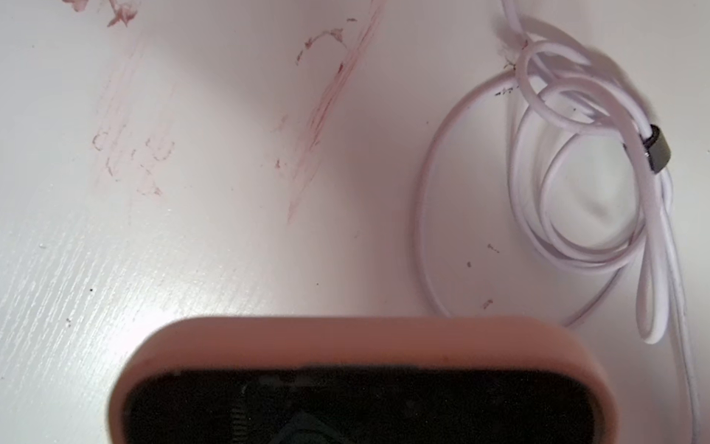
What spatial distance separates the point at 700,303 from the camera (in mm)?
250

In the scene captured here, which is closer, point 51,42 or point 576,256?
point 51,42

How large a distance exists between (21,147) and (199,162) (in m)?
0.06

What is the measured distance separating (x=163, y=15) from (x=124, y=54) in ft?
0.06

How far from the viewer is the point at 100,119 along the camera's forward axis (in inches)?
7.53

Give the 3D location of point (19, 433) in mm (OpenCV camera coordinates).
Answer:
(-143, 85, 210)

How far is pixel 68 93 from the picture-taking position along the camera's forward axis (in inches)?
7.40

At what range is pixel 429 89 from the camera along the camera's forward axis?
0.682 feet

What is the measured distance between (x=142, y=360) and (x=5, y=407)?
18.6 centimetres

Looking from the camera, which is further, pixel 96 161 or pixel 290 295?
pixel 290 295

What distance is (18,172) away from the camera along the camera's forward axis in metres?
0.19

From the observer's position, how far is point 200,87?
0.637 ft

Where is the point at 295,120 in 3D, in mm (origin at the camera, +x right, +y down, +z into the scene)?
(-24, -37, 202)

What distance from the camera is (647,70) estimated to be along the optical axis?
0.22 meters

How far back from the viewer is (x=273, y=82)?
0.650 ft

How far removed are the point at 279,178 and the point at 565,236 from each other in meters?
0.13

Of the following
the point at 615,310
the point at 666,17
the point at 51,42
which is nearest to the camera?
the point at 51,42

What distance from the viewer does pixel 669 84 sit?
0.734 ft

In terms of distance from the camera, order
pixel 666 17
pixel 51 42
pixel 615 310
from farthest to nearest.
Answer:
1. pixel 615 310
2. pixel 666 17
3. pixel 51 42

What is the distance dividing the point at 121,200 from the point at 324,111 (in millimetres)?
87

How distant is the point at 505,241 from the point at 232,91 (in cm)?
13.3

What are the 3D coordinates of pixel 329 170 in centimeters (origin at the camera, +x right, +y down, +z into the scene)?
(-1.0, -1.9, 20.8)
